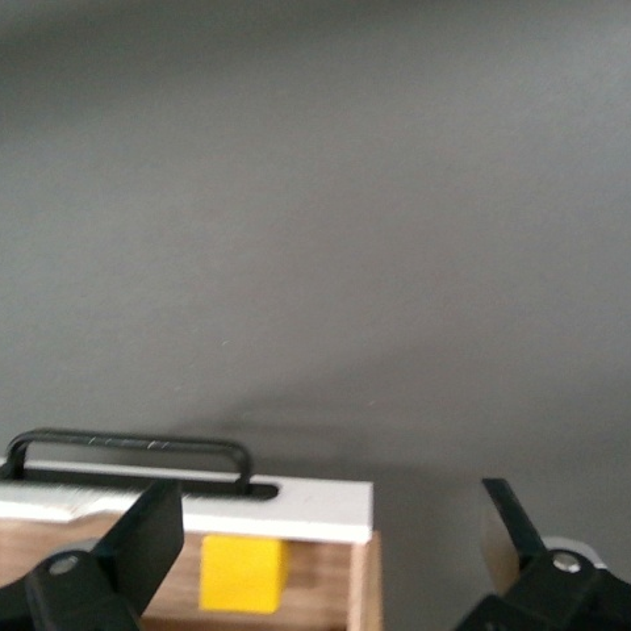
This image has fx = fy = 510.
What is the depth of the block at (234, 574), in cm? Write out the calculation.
Physical size ≈ 5.4 cm
Endpoints: (199, 573), (285, 577)
Size in pixels = √((285 − 199)² + (577 − 573)²) = 86 px
Distance from the camera = focal length × physical size ÷ size in pixels = 510 × 5.4 ÷ 86 = 32.0 cm
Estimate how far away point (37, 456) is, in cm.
48.9
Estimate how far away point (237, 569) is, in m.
0.322
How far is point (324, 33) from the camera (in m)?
0.481
